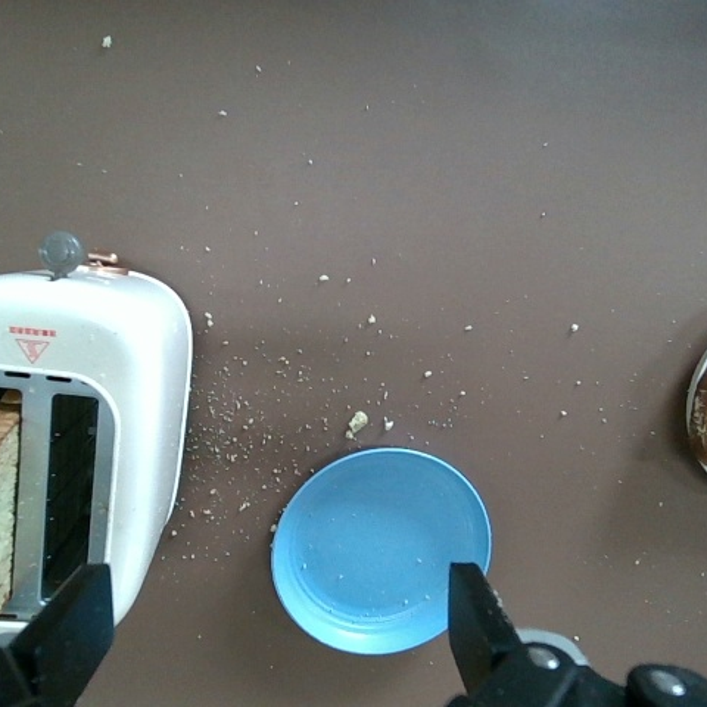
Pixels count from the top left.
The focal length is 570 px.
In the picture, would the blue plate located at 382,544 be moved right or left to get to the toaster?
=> Left
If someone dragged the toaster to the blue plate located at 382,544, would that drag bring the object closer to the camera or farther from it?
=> Farther
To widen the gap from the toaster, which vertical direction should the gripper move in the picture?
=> Down
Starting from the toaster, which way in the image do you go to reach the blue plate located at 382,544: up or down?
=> Down
